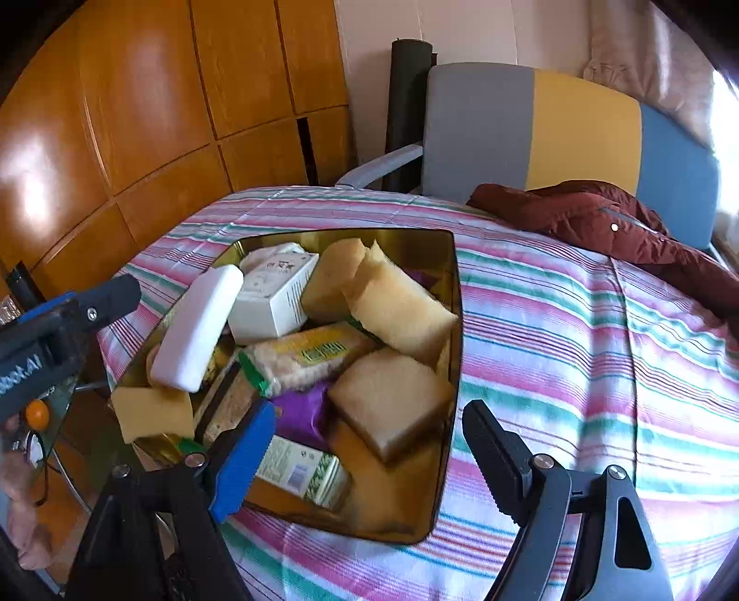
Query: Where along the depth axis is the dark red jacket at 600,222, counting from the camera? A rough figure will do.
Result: 29 cm.
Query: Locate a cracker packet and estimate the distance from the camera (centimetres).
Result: 309,356, 19 cm
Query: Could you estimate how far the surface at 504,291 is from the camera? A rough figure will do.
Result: 28 cm.
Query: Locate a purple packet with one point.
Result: 300,411
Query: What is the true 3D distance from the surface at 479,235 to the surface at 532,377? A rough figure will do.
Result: 23 cm.
